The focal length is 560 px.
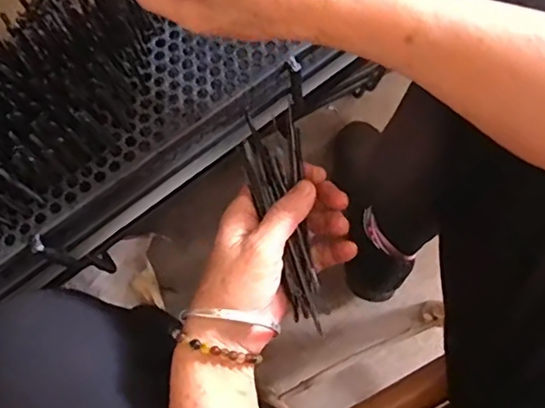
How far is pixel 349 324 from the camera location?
79.4cm

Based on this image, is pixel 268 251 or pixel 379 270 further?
pixel 379 270

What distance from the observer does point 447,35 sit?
29.3 centimetres

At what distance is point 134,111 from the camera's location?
385 millimetres

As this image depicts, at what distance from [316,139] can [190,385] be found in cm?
54.5

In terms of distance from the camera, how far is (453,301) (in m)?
0.466

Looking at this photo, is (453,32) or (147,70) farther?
(147,70)

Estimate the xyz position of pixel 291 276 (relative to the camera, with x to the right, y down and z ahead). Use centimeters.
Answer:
(1.2, 4.7, 36.4)

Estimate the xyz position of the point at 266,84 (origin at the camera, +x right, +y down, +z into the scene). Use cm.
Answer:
(-0.5, -8.9, 41.6)

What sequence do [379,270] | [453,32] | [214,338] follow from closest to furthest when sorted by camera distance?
1. [453,32]
2. [214,338]
3. [379,270]

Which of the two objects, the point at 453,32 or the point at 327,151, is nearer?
the point at 453,32

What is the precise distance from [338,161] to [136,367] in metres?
0.510

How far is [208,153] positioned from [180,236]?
398 millimetres

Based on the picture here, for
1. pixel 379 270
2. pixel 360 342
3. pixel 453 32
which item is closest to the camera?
pixel 453 32

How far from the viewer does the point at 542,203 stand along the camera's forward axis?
0.410m

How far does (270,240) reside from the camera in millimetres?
339

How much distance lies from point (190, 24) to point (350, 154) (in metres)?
0.484

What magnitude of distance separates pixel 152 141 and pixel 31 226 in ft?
0.317

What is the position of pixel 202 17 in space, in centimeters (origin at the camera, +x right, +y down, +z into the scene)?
(-3.9, -10.4, 30.9)

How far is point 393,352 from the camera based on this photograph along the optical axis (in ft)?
2.602

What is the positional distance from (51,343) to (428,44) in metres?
0.289

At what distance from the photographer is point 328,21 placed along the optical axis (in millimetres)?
300

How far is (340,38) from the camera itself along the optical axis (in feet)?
1.005
